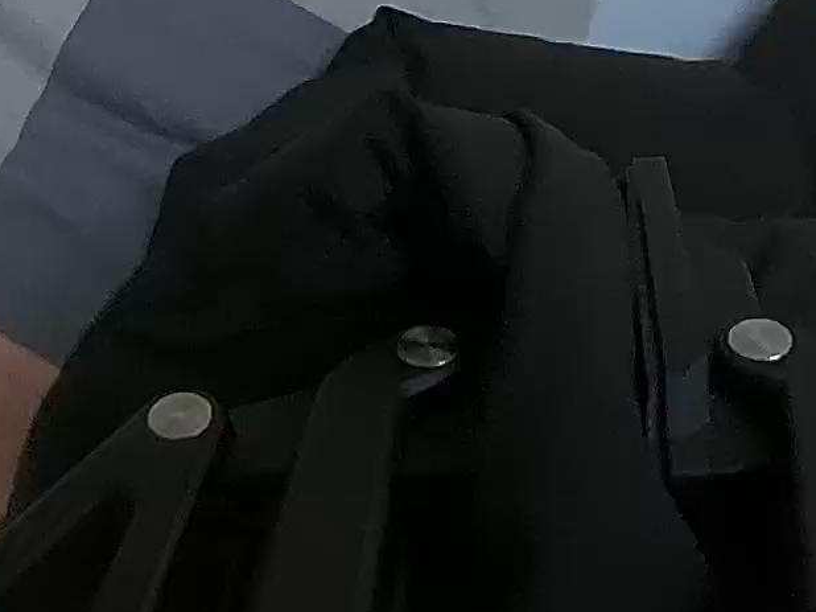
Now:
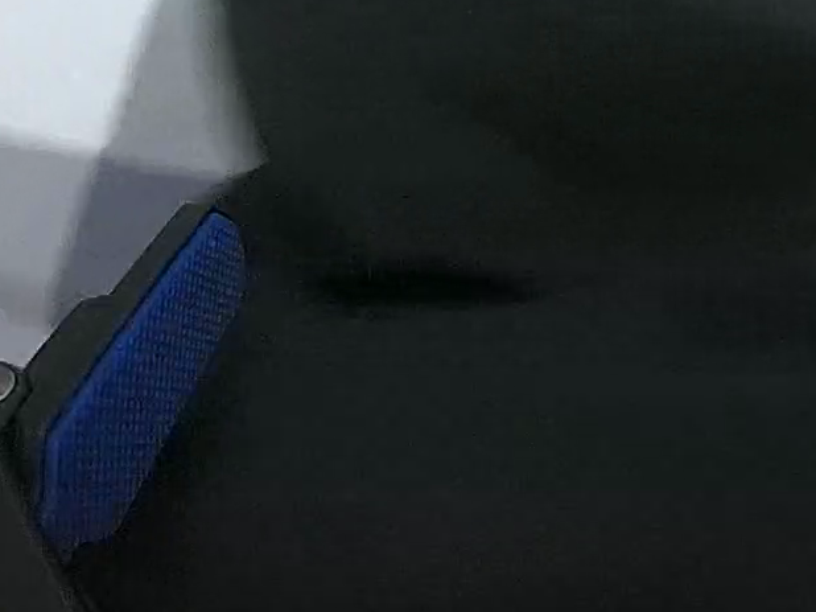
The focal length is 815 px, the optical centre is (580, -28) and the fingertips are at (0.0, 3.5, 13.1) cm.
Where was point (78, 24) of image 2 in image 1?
out of view
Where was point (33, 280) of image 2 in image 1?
[47, 31]
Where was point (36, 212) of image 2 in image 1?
out of view
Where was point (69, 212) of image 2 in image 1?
out of view
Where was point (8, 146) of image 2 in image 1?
out of view
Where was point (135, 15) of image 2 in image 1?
out of view
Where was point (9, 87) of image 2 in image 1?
out of view
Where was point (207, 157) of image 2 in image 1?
out of view
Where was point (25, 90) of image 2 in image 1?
out of view
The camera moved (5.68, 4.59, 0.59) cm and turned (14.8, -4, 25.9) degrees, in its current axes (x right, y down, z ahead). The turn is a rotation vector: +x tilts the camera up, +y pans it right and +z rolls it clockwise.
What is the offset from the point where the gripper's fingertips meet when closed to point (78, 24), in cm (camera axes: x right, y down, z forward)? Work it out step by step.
Same point in image 1: out of view, so can't triangulate
Estimated depth ≈ 29.1 cm
Right of the camera ≈ -20.8 cm
Down from the camera ≈ 2.2 cm
From the fingertips = (right, down, depth) - fingertips = (-20.8, 2.2, 29.1) - (0.0, 3.5, 13.1) = (-20.8, -1.3, 16.0) cm
If I closed now, would that point be between the fingertips? no
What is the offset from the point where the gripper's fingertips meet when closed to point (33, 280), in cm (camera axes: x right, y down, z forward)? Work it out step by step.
Same point in image 1: (47, 31)
Lens distortion: too large to triangulate
Estimated depth ≈ 21.2 cm
Right of the camera ≈ -18.2 cm
Down from the camera ≈ 10.3 cm
From the fingertips = (right, down, depth) - fingertips = (-18.2, 10.3, 21.2) - (0.0, 3.5, 13.1) = (-18.2, 6.8, 8.1) cm
If I closed now, would that point be between the fingertips? no
